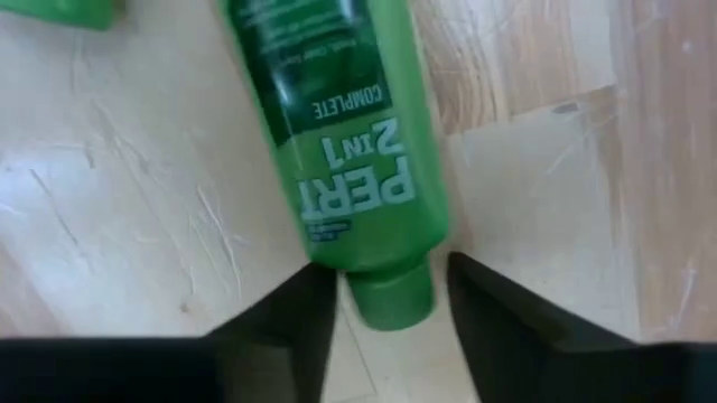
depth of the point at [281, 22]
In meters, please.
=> 0.067 meters
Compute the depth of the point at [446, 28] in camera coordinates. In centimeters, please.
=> 8.1 centimeters
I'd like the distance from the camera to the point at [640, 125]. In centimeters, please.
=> 8.6 centimeters
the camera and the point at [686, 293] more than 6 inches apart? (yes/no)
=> no
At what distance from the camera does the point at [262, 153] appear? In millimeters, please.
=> 93 millimeters
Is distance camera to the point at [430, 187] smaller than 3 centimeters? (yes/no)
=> no
